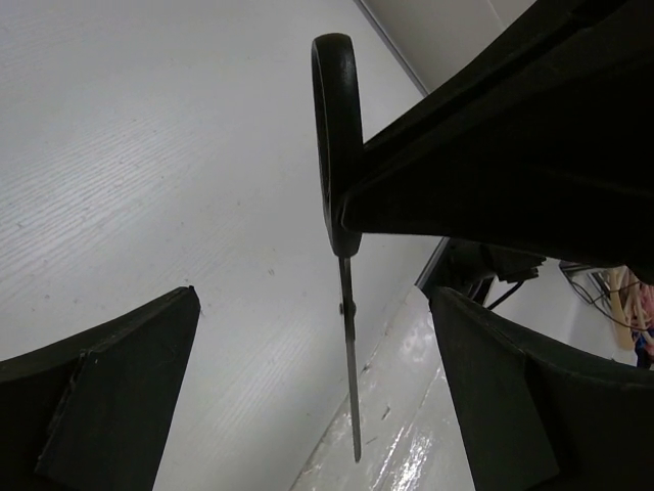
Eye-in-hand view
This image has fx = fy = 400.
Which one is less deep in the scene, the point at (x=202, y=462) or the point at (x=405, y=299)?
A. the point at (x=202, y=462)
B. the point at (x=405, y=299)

A

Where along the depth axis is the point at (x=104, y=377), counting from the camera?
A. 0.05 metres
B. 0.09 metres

B

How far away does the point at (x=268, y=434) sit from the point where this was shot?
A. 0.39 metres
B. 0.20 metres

A

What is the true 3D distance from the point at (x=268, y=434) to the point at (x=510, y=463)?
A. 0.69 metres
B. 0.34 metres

B

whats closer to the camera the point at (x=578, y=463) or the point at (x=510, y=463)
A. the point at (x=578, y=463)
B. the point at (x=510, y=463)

A

